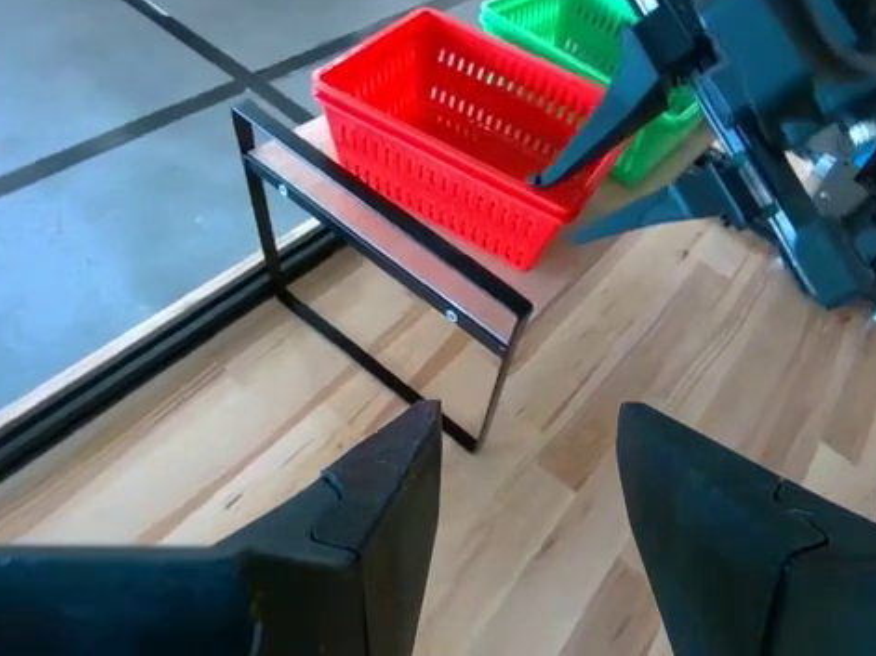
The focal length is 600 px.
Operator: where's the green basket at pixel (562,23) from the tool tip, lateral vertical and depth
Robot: right 0.048 m, up 0.118 m and forward 0.420 m
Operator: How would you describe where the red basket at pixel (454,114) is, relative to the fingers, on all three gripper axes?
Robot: left 0.030 m, up 0.052 m and forward 0.289 m
